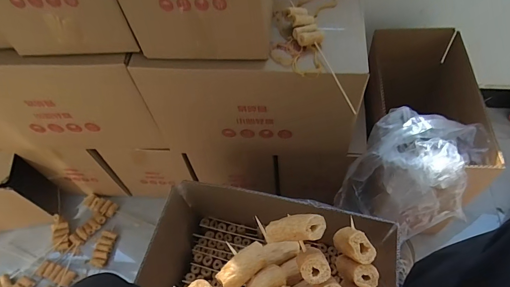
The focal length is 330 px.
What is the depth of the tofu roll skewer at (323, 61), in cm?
49.7
